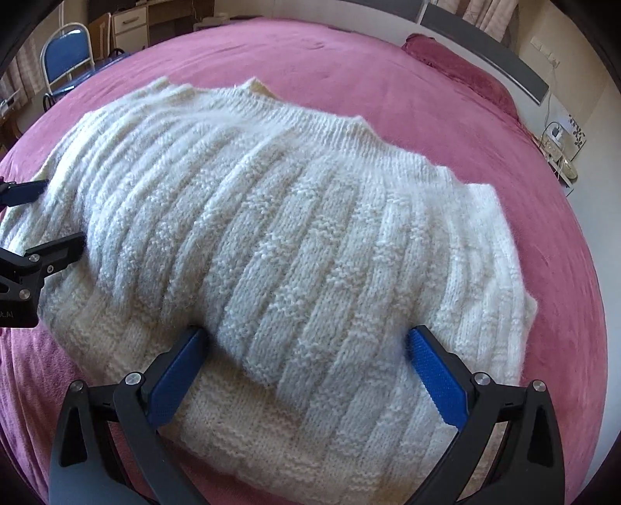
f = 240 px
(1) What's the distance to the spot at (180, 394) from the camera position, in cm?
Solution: Its depth is about 7.1 cm.
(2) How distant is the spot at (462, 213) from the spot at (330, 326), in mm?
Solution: Straight line: 124 mm.
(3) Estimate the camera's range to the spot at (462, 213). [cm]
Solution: Depth: 13.9 cm.
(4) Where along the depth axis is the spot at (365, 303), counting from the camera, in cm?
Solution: Roughly 9.8 cm.
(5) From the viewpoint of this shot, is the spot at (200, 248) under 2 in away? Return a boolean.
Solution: false
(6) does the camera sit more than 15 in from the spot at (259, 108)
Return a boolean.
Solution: false
